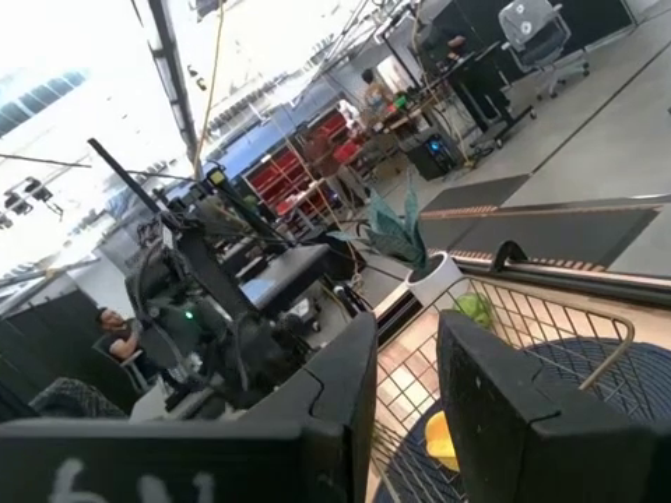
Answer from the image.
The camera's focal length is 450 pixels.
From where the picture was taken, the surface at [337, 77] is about 4.67 m away.
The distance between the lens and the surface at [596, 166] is 2.87 m.
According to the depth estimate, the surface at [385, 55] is 4.69 m from the camera.
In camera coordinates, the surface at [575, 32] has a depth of 4.60 m.
